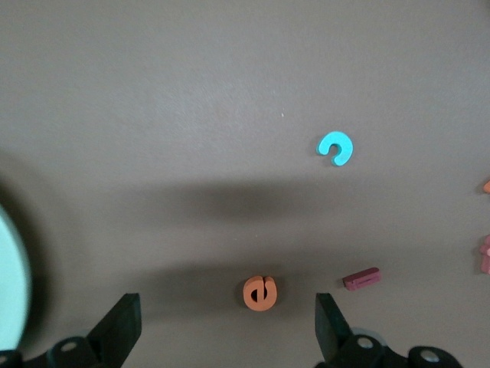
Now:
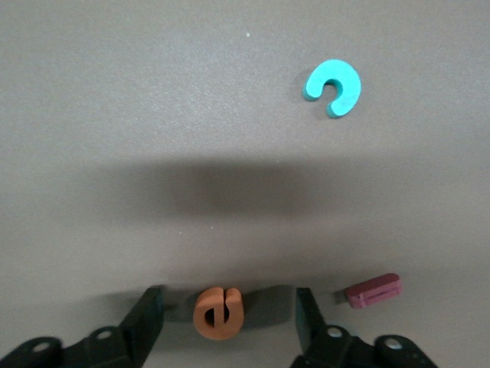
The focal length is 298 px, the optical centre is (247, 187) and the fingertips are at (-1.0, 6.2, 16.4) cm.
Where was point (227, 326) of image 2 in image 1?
[265, 302]
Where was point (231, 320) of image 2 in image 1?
[268, 297]
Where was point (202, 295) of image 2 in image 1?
[249, 280]
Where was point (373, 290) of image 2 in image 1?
[361, 278]
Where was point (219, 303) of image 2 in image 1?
[260, 286]
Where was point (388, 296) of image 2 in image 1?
[372, 282]
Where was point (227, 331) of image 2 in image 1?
[265, 305]
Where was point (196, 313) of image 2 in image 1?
[245, 292]
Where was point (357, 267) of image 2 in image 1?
[351, 262]
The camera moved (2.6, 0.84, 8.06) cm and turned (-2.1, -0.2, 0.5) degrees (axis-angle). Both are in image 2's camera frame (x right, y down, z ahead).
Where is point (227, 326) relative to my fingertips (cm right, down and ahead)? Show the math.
Same point in image 1: (265, 302)
Lens distortion: small
Without the rotation = (265, 302) rotated by (2.1, 0.2, -0.5) degrees = (267, 289)
Parallax in x = 267 - 227 = 40 px
Pixels from centre = 267 - 247 = 20 px
Depth = (focal length * move right - pixels from centre * move ahead) / parallax = (298 * 2.6 - 20 * 8.06) / 40 = (774.8 - 161.2) / 40 = 613.6 / 40 = 15.3 cm
Right of the camera = (x - centre x) * depth / focal length = (227 - 247) * 15.3 / 298 = -1.0 cm
Down from the camera = (y - centre y) * depth / focal length = (326 - 187) * 15.3 / 298 = 7.1 cm
Offset = (right, down, depth) - fingertips = (-1.0, 7.1, 15.3) - (-1.0, 6.2, 16.4) = (0.0, 0.9, -1.1) cm
Is that point where the fingertips would close? yes
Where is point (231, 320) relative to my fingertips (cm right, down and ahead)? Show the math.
Same point in image 1: (268, 297)
Lens distortion: small
Without the rotation = (268, 297) rotated by (2.1, 0.2, -0.5) degrees = (270, 285)
Parallax in x = 270 - 231 = 39 px
Pixels from centre = 270 - 247 = 23 px
Depth = (focal length * move right - pixels from centre * move ahead) / parallax = (298 * 2.6 - 23 * 8.06) / 39 = (774.8 - 185.38) / 39 = 589.42 / 39 = 15.1 cm
Right of the camera = (x - centre x) * depth / focal length = (231 - 247) * 15.1 / 298 = -0.8 cm
Down from the camera = (y - centre y) * depth / focal length = (320 - 187) * 15.1 / 298 = 6.7 cm
Offset = (right, down, depth) - fingertips = (-0.8, 6.7, 15.1) - (-1.0, 6.2, 16.4) = (0.2, 0.5, -1.3) cm
Is that point where the fingertips would close? yes
